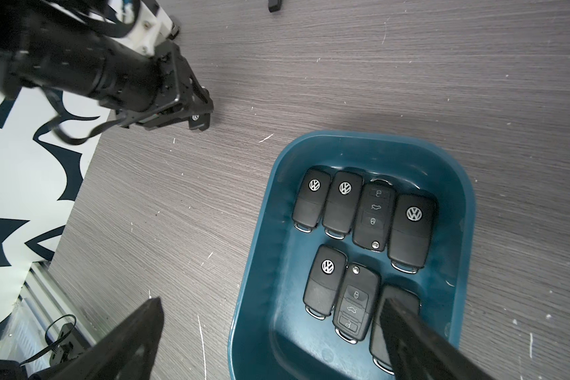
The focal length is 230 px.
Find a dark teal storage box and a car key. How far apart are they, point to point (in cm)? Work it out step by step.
Dark teal storage box: at (282, 344), depth ≈ 25.3 cm
Car key: at (327, 268), depth ≈ 23.3 cm
Gap in the image plane ≈ 9.8 cm
Depth gap = 25.3 − 23.3 = 2.0 cm
Total distance = √(gap in the image plane² + depth gap²) = √(9.8² + 2.0²) = 10.0 cm
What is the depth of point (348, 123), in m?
0.282
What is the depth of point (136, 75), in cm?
21.8
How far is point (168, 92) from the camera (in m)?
0.241
